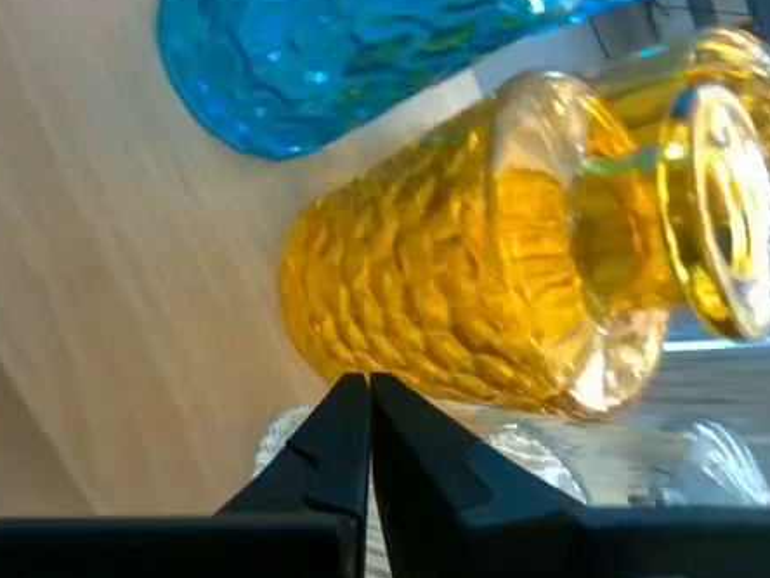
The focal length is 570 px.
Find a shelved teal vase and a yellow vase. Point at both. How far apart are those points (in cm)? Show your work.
Shelved teal vase: at (292, 59), depth ≈ 13.2 cm
Yellow vase: at (491, 266), depth ≈ 10.5 cm
Difference across the image ≈ 6.3 cm
Depth difference = 13.2 - 10.5 = 2.7 cm
Total distance = sqrt(difference across the image^2 + depth difference^2) = sqrt(6.3^2 + 2.7^2) = 6.9 cm
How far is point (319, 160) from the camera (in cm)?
17.4
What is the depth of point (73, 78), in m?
0.132
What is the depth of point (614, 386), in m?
0.114
